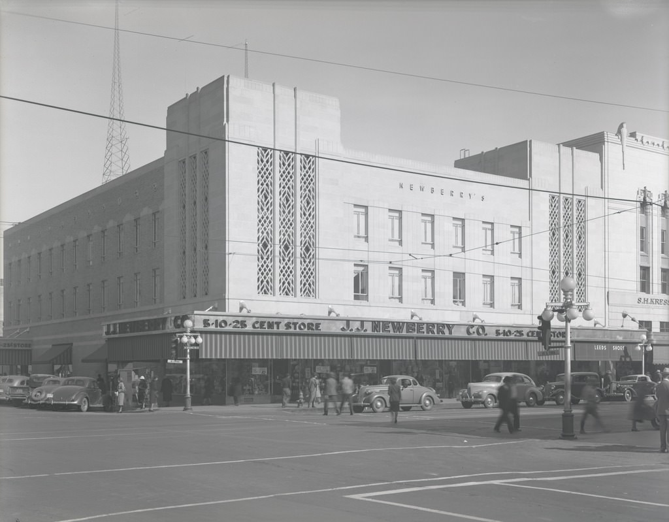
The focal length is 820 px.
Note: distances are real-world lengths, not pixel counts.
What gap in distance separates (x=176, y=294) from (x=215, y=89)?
11658mm

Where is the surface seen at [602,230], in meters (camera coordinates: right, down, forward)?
(18.31, -2.06, 56.12)

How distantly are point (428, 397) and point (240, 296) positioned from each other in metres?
10.9

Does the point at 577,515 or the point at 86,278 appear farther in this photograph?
the point at 86,278

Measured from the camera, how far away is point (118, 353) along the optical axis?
48.3 metres

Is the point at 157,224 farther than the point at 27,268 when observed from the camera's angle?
No

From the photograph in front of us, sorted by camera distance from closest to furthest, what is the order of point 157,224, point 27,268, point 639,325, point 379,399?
point 379,399 → point 157,224 → point 639,325 → point 27,268

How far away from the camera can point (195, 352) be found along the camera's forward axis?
1604 inches

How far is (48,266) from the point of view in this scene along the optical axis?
2571 inches

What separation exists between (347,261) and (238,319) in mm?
7694

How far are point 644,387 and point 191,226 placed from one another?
27.4 m

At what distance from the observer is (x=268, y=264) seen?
43.1 meters

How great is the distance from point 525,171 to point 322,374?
19.8 m

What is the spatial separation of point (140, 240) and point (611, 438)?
34.8 metres

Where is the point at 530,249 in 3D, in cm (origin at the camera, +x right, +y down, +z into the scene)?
(1275, -77, 5344)

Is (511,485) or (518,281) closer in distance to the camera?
(511,485)

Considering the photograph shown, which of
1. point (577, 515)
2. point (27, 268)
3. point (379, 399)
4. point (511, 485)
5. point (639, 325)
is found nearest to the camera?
point (577, 515)

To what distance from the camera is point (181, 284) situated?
46.2m

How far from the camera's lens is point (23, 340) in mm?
66812

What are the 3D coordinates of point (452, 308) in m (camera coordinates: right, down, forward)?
(7.20, 2.87, 50.09)

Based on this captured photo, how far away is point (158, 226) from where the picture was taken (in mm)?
48812

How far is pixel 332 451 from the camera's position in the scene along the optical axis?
1892 centimetres

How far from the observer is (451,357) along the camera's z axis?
49.7 metres
